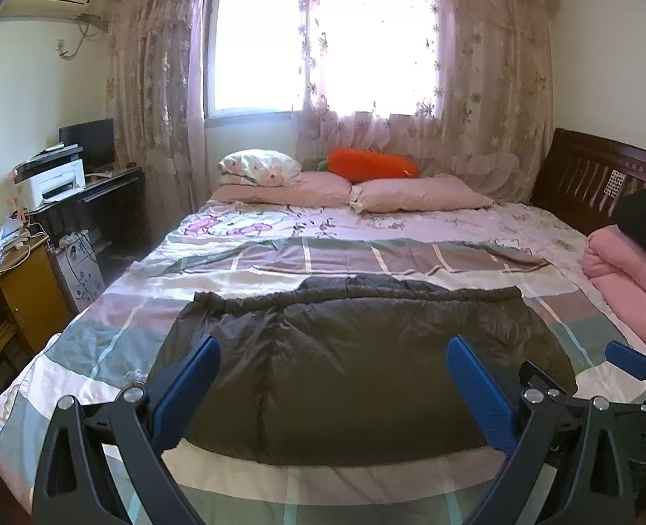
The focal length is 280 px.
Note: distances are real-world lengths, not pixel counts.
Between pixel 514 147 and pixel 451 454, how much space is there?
167.6cm

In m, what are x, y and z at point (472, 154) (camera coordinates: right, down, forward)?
(0.854, -0.620, 1.343)

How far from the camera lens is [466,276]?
673mm

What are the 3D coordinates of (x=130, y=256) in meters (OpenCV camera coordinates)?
(-1.335, -0.038, 1.591)

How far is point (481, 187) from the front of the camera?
1394mm

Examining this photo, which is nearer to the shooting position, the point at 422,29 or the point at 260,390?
the point at 260,390

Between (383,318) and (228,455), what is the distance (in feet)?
0.83

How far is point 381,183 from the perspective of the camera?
3.989 ft

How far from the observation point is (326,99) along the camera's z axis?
1.29 m

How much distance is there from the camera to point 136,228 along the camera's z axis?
1.60 m

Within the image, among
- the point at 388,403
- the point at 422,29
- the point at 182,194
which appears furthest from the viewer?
the point at 182,194

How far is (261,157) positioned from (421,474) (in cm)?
128.0

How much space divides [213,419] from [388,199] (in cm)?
105.4

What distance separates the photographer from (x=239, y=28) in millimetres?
1167

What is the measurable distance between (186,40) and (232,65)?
35.1cm

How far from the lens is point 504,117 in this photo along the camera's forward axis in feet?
3.96

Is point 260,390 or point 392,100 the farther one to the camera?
point 392,100

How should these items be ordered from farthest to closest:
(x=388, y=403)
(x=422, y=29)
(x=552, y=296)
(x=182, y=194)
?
(x=182, y=194)
(x=422, y=29)
(x=552, y=296)
(x=388, y=403)

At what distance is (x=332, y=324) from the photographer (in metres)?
0.32

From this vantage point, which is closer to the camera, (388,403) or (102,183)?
(388,403)

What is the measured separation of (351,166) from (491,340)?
3.941 feet

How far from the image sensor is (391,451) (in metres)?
0.25

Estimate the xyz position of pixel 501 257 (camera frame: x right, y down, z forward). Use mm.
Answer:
(574, -16, 764)
